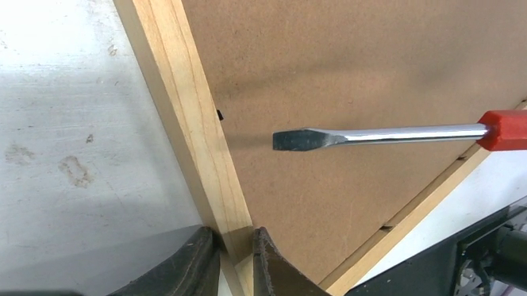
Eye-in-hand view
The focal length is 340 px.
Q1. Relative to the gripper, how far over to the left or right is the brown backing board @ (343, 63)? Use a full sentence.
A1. Relative to the jaws, the side-to-side position of the brown backing board @ (343, 63) is 5.2cm to the right.

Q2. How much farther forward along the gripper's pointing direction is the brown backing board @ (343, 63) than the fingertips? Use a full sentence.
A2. To be level with the brown backing board @ (343, 63), the gripper must still advance 7.3cm.

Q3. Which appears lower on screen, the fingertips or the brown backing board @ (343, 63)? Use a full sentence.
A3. In the shot, the fingertips appear lower than the brown backing board @ (343, 63).

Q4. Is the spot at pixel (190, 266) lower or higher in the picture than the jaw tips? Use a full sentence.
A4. In the picture, the spot at pixel (190, 266) appears lower than the jaw tips.

